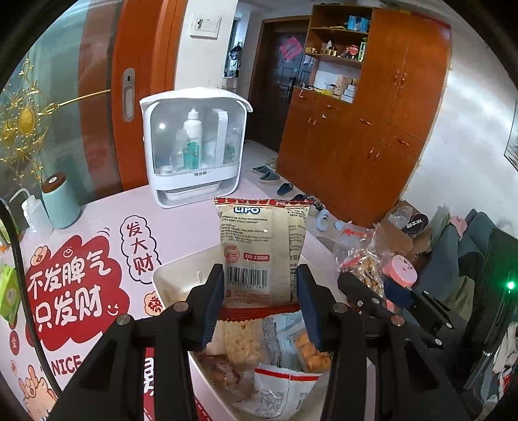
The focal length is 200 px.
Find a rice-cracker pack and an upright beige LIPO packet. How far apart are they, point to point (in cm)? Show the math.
Rice-cracker pack: pixel (241, 343), depth ≈ 23.1 cm
Upright beige LIPO packet: pixel (262, 246), depth ≈ 11.9 cm
Difference in the image plane ≈ 15.3 cm
Depth difference = 23.1 − 11.9 = 11.2 cm
Distance = √(difference in the image plane² + depth difference²) = √(15.3² + 11.2²) = 19.0 cm
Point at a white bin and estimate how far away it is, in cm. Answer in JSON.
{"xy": [168, 275], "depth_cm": 29.9}
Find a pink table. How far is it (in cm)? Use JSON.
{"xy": [107, 207], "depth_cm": 47.2}
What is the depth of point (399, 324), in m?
0.063
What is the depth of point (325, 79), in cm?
170.6
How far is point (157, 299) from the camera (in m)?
0.321
